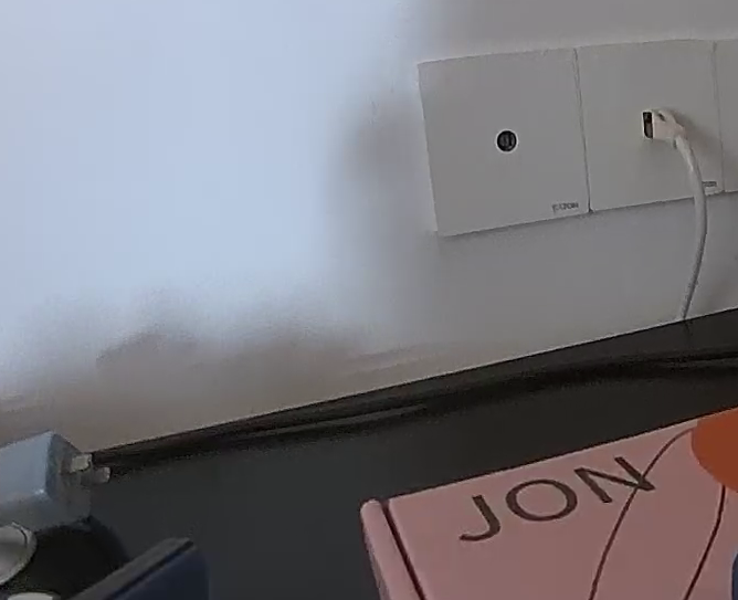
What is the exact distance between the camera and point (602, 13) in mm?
411

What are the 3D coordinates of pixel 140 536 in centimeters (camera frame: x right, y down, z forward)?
(-9.4, 9.3, 31.6)

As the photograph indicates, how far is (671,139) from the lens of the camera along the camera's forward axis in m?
0.42

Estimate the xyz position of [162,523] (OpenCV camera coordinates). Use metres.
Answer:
(-0.086, 0.089, 0.322)

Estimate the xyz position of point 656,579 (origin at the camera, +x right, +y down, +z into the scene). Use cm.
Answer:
(5.7, 5.6, 15.2)

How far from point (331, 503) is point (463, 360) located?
0.15 metres

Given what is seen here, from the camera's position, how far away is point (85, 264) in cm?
40.0

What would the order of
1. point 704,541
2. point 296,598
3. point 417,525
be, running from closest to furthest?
point 704,541
point 417,525
point 296,598

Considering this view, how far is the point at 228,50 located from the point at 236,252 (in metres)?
0.10

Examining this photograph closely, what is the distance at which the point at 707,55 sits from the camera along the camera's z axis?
42.0cm

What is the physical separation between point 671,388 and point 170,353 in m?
0.25

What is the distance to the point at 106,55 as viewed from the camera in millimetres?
377

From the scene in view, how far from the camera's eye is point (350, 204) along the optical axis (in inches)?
16.32

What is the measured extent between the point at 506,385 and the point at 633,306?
10.9 centimetres

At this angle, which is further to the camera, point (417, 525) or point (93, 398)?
point (93, 398)

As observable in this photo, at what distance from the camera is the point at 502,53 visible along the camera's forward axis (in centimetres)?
40.6

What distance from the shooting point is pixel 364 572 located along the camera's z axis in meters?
0.27

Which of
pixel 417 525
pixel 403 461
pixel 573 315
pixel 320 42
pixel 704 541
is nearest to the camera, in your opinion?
pixel 704 541

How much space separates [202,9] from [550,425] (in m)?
0.26

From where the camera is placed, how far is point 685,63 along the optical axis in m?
0.42

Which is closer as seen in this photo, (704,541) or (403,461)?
(704,541)

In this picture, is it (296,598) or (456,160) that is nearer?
(296,598)

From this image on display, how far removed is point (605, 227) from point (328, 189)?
15.3 centimetres
